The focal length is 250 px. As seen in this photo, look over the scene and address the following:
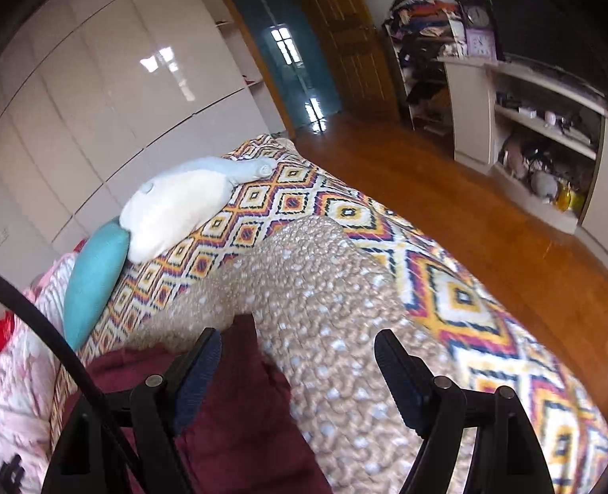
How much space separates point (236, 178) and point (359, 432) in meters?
0.619

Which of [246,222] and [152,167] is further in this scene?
[152,167]

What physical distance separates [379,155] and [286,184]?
1288 mm

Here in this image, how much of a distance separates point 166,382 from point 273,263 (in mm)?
340

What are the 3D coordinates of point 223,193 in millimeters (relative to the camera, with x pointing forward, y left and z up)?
(615, 211, 145)

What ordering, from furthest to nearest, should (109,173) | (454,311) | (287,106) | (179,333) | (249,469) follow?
(287,106), (109,173), (179,333), (454,311), (249,469)

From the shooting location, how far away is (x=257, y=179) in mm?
644

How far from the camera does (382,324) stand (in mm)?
266

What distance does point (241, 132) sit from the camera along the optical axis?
65.19 inches

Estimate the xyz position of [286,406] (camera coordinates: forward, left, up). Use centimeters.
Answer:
(19.3, 1.5, -14.8)

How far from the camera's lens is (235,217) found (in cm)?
58.0

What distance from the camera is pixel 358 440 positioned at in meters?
0.180

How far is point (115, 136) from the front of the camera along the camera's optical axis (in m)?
1.202

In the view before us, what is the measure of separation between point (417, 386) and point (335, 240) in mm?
328

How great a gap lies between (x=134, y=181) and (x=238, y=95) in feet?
3.250

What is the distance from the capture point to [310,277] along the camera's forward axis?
355 mm

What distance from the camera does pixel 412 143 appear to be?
1608 millimetres

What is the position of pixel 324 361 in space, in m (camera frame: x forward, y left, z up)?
(0.256, -0.024, -0.130)

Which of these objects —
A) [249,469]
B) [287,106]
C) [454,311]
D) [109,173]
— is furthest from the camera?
[287,106]

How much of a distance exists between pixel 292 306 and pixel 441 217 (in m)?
1.000

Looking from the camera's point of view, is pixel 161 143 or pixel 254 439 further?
pixel 161 143

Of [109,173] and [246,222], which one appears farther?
[109,173]

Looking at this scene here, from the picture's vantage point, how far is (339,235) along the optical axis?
0.395 m
